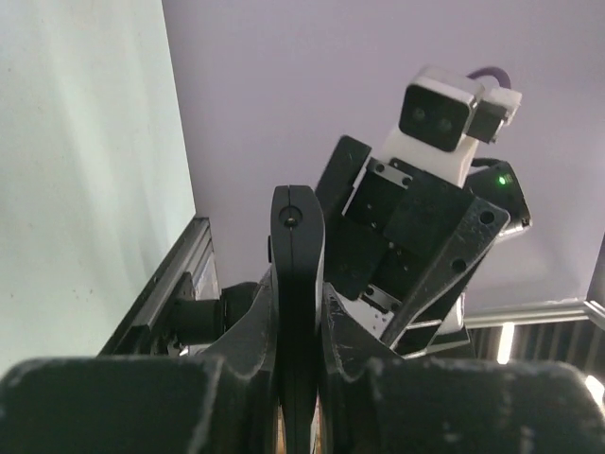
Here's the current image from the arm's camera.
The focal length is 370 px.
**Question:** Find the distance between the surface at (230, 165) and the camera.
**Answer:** Approximately 75.7 cm.

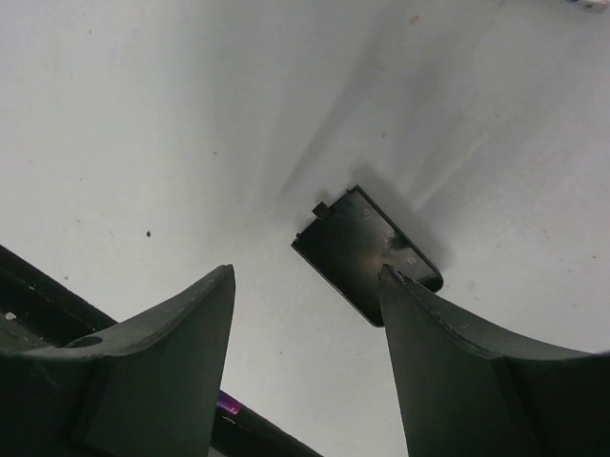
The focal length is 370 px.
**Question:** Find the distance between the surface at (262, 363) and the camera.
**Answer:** Approximately 19.8 cm.

